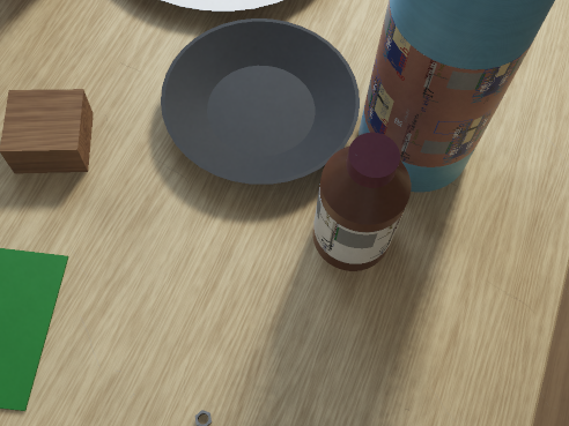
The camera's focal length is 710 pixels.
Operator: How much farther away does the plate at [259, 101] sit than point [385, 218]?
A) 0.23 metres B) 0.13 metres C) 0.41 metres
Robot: B
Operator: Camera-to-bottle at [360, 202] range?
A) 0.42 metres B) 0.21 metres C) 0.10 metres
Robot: A
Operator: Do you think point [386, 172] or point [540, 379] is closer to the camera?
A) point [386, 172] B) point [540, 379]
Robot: A
